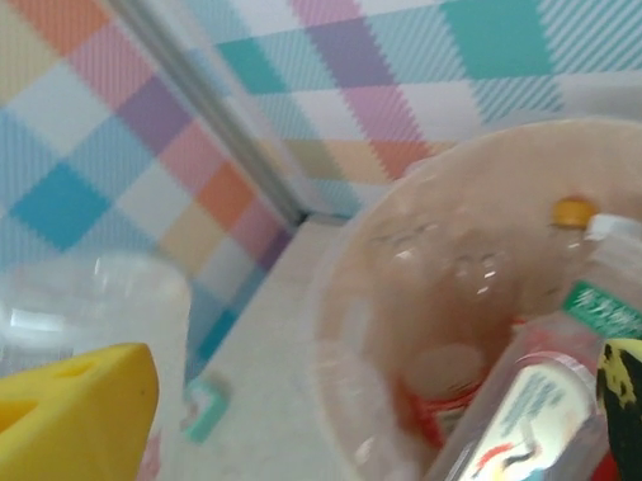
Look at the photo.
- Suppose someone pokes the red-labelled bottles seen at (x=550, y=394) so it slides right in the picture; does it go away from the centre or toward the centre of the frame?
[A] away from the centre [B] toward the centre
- A
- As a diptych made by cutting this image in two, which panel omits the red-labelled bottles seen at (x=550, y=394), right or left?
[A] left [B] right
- A
